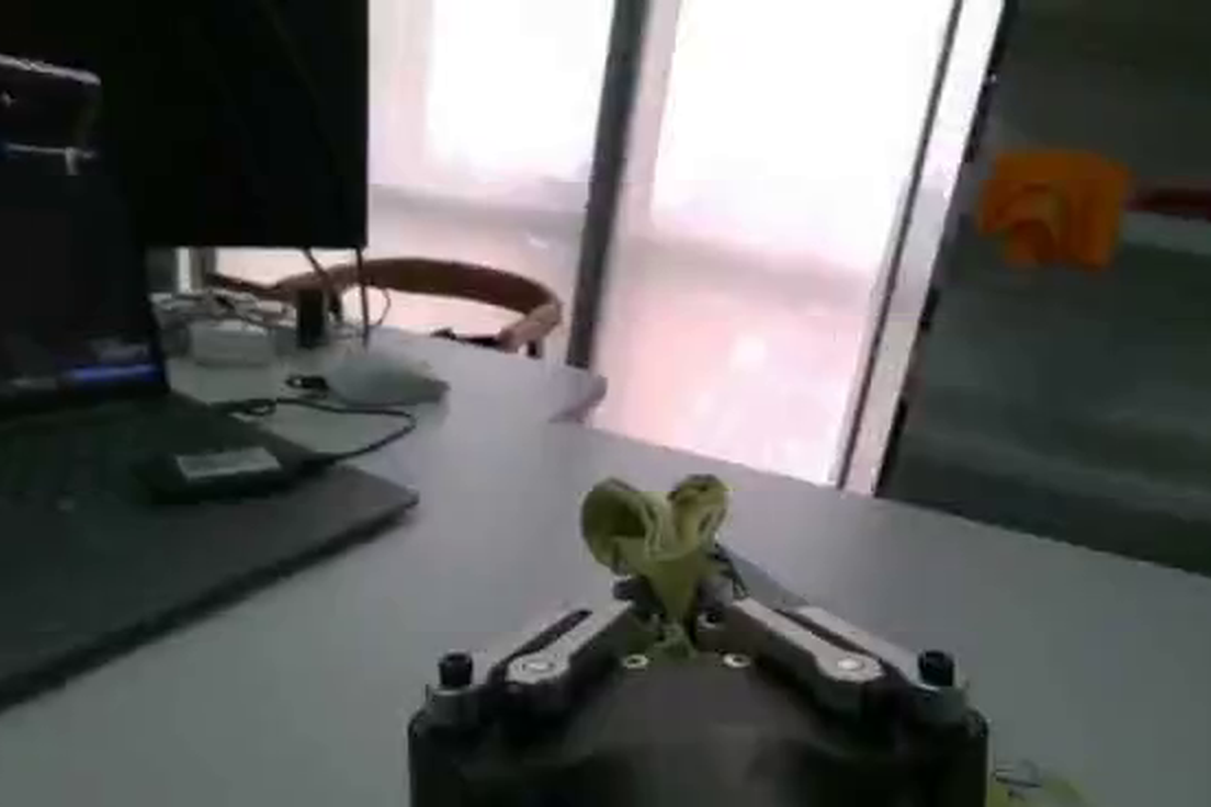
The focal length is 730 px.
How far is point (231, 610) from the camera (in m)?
0.33
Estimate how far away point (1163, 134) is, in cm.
127.1
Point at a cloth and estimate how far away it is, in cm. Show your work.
Location: (1054, 191)
Edge pixels: (1053, 263), (1056, 153)
Apparent span = √((1056 − 1053)² + (263 − 153)²) = 110 px
True span ≈ 14.8 cm
Distance = focal length × true span / apparent span = 730 × 14.8 / 110 = 98.2 cm
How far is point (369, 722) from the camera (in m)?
0.28
